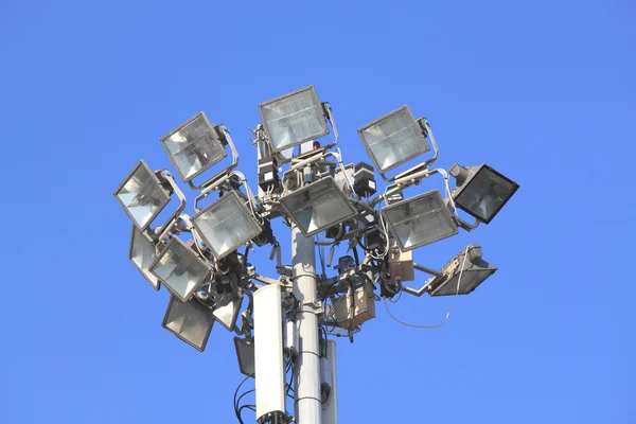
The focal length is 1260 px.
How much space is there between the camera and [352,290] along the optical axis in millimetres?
18375

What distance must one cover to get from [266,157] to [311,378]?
333cm

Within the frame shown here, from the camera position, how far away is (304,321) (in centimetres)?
1780

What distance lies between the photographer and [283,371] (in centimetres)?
1695

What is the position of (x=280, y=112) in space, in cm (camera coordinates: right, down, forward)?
(-53, -140, 1786)

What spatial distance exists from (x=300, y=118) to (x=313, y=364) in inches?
135

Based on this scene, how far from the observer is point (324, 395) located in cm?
1783

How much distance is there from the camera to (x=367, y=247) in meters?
18.1

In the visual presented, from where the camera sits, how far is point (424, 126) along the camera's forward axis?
17.9 meters

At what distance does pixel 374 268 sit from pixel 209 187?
8.76 ft

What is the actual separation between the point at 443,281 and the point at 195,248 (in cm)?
373

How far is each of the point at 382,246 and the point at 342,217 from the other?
114cm

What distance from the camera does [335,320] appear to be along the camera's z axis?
18.4 metres

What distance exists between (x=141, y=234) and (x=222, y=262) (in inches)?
60.4

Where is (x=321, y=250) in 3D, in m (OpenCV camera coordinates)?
(0.06, 0.59, 19.17)

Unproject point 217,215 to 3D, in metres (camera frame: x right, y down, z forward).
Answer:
(-1.39, 0.05, 17.52)

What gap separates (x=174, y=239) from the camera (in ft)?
58.6

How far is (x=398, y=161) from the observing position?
58.4 ft
